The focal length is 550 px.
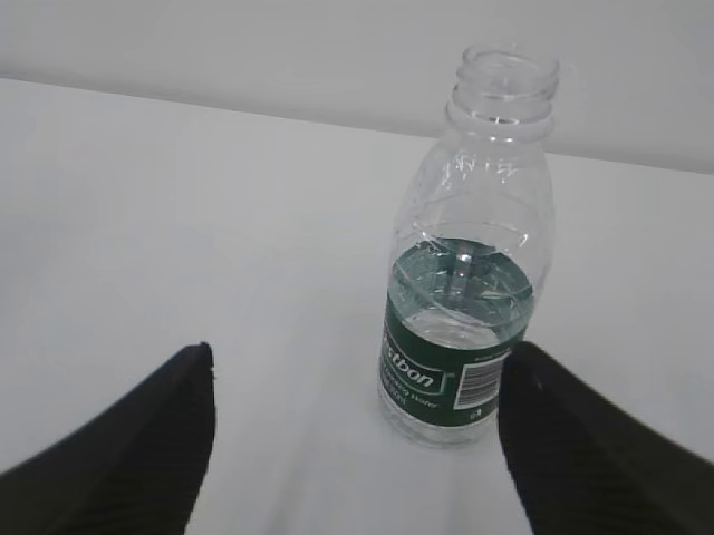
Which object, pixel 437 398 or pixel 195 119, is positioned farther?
pixel 195 119

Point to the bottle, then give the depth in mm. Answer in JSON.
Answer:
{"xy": [463, 322], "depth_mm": 196}

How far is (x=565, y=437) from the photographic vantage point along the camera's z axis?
87 millimetres

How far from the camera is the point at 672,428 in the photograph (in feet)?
0.861

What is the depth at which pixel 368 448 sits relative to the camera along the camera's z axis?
0.252 meters

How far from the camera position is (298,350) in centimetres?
29.4

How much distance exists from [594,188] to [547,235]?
3.02 inches

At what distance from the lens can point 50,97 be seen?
50.8cm

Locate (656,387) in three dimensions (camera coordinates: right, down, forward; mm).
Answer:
(151, 71, 280)

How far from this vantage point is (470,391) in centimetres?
21.9

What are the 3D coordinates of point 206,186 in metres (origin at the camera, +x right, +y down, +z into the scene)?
(-0.114, -0.045, 0.409)

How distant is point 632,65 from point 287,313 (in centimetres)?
32.6

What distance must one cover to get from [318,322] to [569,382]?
22.4 cm

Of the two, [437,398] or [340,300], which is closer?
[437,398]

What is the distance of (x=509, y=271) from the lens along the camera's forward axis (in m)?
0.188

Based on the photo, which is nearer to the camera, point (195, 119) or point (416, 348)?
point (416, 348)

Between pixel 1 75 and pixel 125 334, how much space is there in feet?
1.362

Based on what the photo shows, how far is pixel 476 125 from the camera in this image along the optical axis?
0.161 meters
